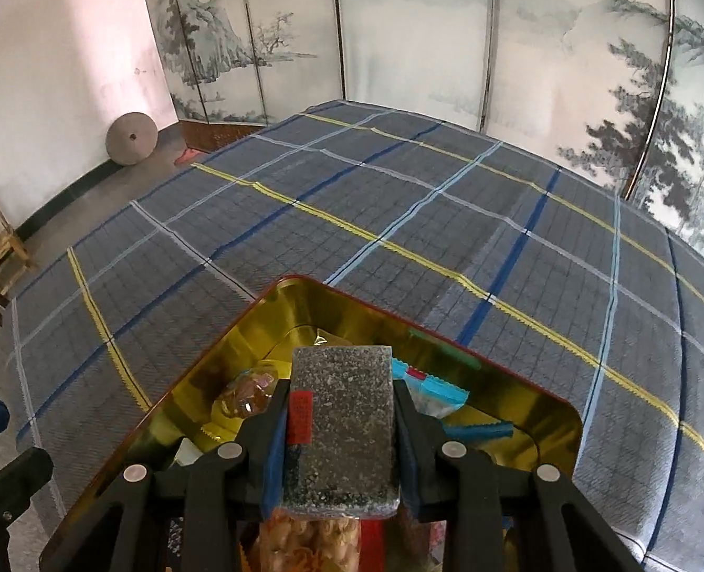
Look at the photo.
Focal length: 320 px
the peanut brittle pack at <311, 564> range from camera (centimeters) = 8.7
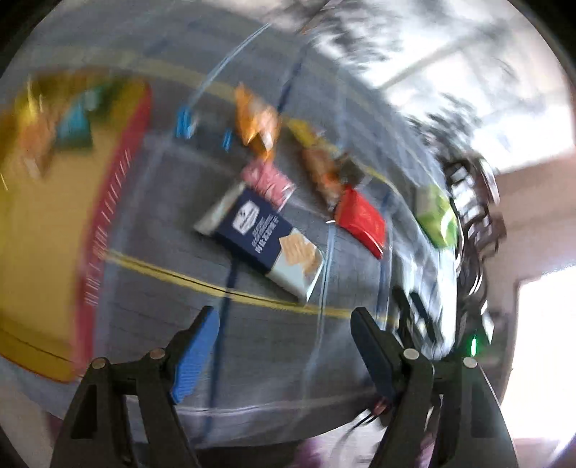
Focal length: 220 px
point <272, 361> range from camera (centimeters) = 19.4
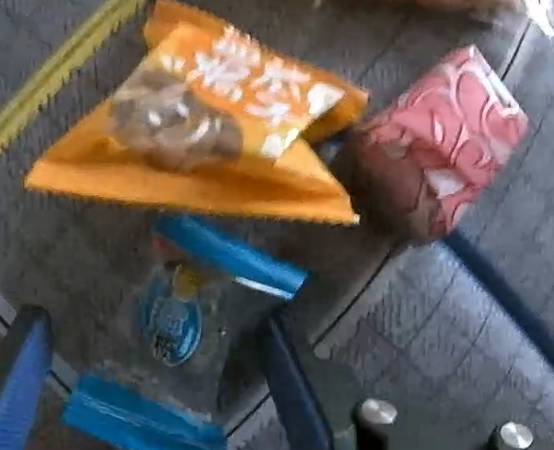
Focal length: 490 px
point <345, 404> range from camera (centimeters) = 8.6
